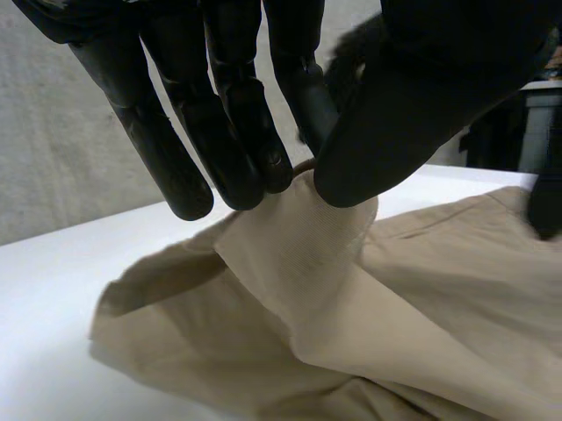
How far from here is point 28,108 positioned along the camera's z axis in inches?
18.12

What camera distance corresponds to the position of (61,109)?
0.487 metres

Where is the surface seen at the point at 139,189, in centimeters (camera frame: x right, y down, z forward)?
(-24.3, -4.0, 58.7)

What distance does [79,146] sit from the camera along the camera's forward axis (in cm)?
51.1

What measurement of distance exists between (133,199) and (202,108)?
20.07 inches

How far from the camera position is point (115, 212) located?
1.857 ft

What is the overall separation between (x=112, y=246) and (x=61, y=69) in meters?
0.261

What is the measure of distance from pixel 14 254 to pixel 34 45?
278 mm

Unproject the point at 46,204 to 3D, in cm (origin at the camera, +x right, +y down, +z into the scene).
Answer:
(-34.2, -1.2, 49.5)

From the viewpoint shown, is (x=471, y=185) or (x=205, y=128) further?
(x=471, y=185)

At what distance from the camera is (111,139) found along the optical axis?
0.541m

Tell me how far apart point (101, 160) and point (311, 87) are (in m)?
0.491

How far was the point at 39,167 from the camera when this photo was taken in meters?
0.482

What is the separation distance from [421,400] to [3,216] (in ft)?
1.777

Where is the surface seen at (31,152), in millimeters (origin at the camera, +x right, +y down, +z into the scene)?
(-346, -85, 471)

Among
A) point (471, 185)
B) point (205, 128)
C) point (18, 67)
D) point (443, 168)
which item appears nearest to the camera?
point (205, 128)

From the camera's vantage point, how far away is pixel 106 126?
533 mm

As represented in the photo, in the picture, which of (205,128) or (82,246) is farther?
(82,246)

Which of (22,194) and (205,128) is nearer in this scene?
(205,128)

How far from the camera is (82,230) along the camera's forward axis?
510mm

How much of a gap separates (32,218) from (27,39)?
23.9 cm

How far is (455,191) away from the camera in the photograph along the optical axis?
532 mm

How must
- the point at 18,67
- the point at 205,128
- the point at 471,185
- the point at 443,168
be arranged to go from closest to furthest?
the point at 205,128 → the point at 18,67 → the point at 471,185 → the point at 443,168
